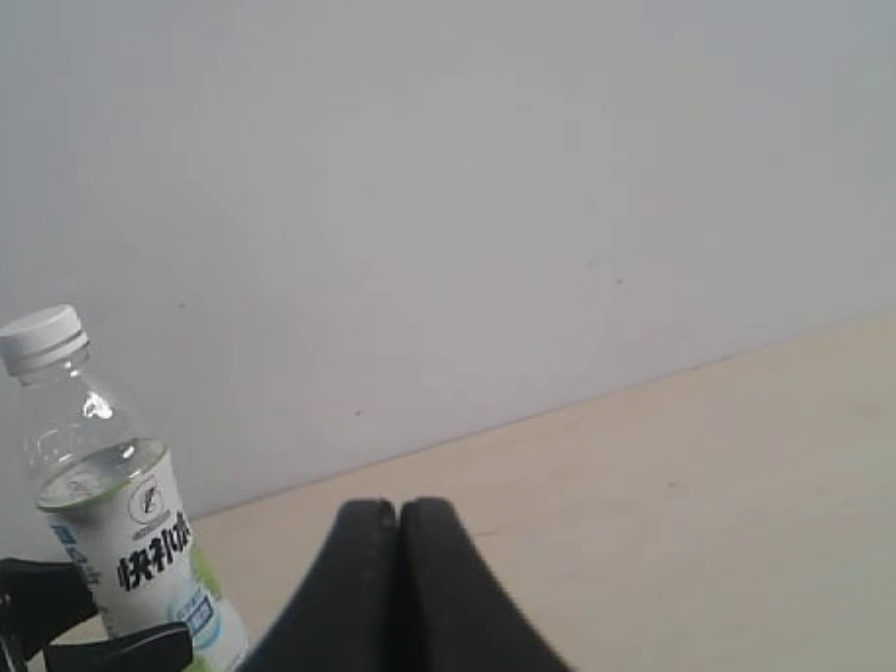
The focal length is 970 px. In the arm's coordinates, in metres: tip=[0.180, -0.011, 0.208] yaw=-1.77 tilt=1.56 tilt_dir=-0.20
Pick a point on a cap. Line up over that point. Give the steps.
Cap: pixel (36, 342)
Going straight down, the gripper lands: below the picture
Error right in the picture ≈ -0.184 m
Error up in the picture ≈ 0.313 m
Picture right, in the arm's axes = (cos(yaw), sin(yaw)) = (cos(-1.77), sin(-1.77)) = (-0.198, -0.980)
Picture up, in the arm's axes = (-sin(yaw), cos(yaw)) = (0.980, -0.198)
Move = error right × picture right + error up × picture up = -0.184 × (-0.198, -0.980) + 0.313 × (0.980, -0.198) = (0.343, 0.118) m
New position = tip + move = (0.180, -0.011) + (0.343, 0.118) = (0.523, 0.107) m
Length of the move = √(0.343² + 0.118²) = 0.363 m
Lined up before the move (within 0.02 m)? 0.363 ≥ 0.02, so no
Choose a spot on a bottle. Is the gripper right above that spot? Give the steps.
Bottle: pixel (134, 578)
Going straight down, the gripper lands: below the picture
Error right in the picture ≈ -0.186 m
Error up in the picture ≈ 0.294 m
Picture right, in the arm's axes = (cos(yaw), sin(yaw)) = (cos(-1.77), sin(-1.77)) = (-0.198, -0.980)
Picture up, in the arm's axes = (-sin(yaw), cos(yaw)) = (0.980, -0.198)
Move = error right × picture right + error up × picture up = -0.186 × (-0.198, -0.980) + 0.294 × (0.980, -0.198) = (0.325, 0.124) m
New position = tip + move = (0.180, -0.011) + (0.325, 0.124) = (0.505, 0.113) m
Length of the move = √(0.325² + 0.124²) = 0.348 m
Lined up (within 0.02 m)? 0.348 ≥ 0.02, so no
